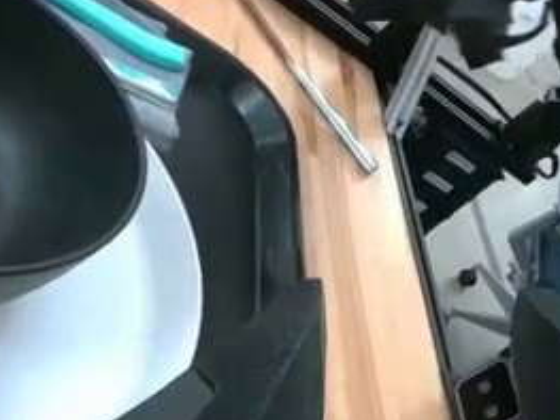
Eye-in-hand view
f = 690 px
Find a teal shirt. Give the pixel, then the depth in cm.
I can't see the teal shirt here.
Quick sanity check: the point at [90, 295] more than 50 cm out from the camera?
no
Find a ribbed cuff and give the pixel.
I can't find the ribbed cuff in this picture.
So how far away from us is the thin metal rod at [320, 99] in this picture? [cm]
64.4 cm
